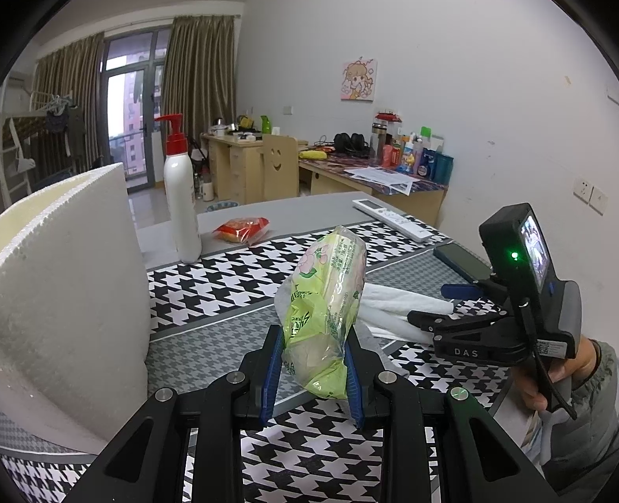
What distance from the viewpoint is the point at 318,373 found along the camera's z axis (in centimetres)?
9.9

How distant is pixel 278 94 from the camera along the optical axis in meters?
2.065

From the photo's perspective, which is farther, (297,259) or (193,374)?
(297,259)

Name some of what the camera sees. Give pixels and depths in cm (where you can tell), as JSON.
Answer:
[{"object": "white foam box", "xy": [69, 290]}, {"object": "green plastic tissue pack", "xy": [326, 310], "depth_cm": 10.5}]

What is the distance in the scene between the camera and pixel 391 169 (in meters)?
1.057

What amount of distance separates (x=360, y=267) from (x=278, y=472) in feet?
0.482

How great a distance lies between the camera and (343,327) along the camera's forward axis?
4.11 inches

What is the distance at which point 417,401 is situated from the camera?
61 millimetres

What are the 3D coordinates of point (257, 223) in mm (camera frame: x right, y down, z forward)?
(-80, -44, 362)

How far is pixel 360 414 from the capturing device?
65 millimetres

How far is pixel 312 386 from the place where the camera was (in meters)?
0.101

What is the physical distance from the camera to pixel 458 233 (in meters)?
1.025

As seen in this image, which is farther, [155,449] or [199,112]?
[199,112]

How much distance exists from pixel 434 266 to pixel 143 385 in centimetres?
40.5

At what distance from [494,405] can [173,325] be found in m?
0.335

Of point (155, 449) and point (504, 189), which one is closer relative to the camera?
point (155, 449)

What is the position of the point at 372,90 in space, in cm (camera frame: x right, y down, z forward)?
(37.8, -98.4, 119.8)

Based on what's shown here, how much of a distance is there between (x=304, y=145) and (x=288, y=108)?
53.8cm
